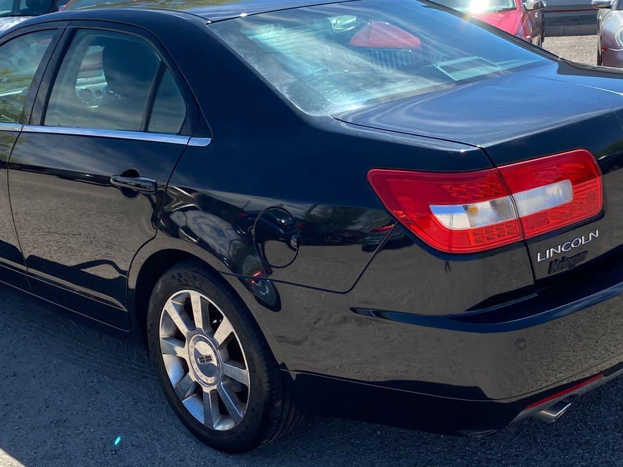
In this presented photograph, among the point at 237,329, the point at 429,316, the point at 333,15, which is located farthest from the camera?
the point at 333,15

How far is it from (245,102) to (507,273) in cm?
104

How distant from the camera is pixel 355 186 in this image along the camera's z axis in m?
2.57

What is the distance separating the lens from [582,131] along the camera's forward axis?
8.69 ft

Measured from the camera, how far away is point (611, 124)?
274 cm

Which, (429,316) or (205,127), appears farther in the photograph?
(205,127)

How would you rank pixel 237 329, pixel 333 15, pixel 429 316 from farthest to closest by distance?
pixel 333 15 → pixel 237 329 → pixel 429 316

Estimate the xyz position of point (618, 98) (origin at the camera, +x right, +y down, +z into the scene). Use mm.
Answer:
(990, -436, 2901)

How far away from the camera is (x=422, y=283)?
248 cm

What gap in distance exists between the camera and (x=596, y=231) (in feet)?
8.79

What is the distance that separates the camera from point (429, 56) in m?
3.43

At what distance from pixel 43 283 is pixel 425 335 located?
79.9 inches

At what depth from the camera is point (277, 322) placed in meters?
2.81

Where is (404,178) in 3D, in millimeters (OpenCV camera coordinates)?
(260, -153, 2496)

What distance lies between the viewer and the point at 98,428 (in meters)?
3.52

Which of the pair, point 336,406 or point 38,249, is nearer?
point 336,406

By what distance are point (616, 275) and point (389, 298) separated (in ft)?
2.35

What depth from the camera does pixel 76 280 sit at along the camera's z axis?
364cm

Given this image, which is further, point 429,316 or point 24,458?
point 24,458

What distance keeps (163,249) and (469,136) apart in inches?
46.6

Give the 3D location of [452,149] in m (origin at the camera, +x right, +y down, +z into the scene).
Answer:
(0.39, -0.23, 2.46)

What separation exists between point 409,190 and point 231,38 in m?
1.06

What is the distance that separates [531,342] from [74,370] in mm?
2326
